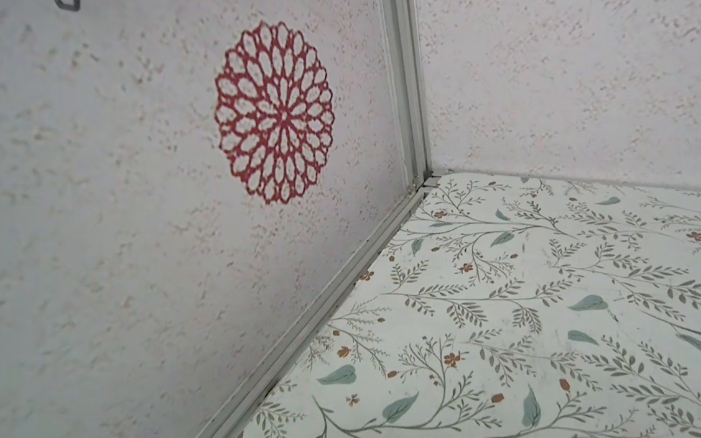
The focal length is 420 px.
- how far away is the surface at (40,166) from the camera in this shot
[inches] Leave out the unit.
= 11.2
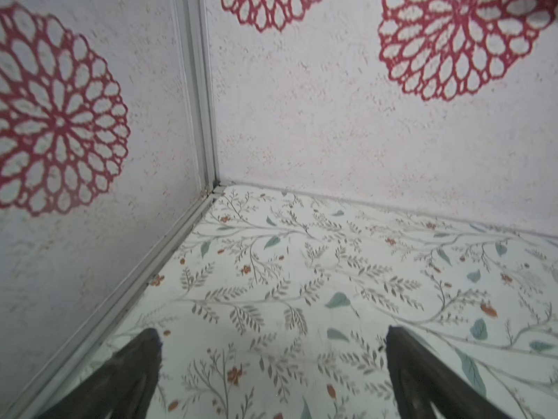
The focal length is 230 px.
- how far away is the surface at (266,61) from the camera in this shot
[inches] Leave out the unit.
= 15.1
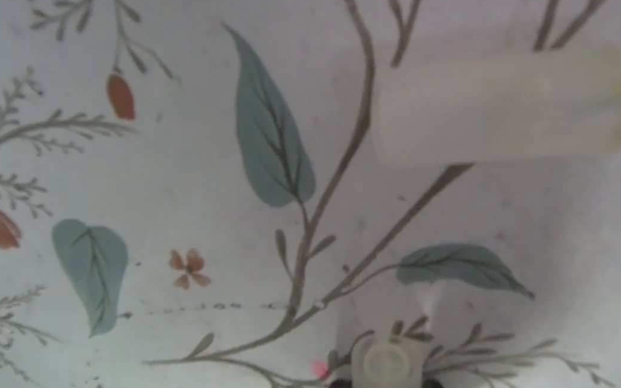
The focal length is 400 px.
- how far away is the surface at (140,88) from the camera in this shot
[inches] Leave out the unit.
= 3.4
